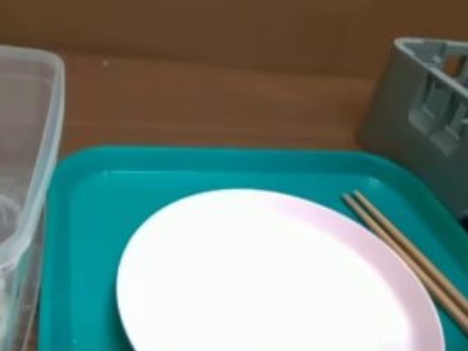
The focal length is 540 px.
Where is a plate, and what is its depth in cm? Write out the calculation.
Pixel: (280, 322)
Opposite edges: (121, 314), (435, 310)
Apparent size = √((435 − 121)² + (314 − 310)²) = 314 px
True size ≈ 18.0 cm
Distance = focal length × true size ÷ apparent size = 540 × 18.0 ÷ 314 = 31.0 cm
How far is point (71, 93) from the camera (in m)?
0.51
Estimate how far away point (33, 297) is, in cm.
28.7
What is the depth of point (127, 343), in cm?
28.5
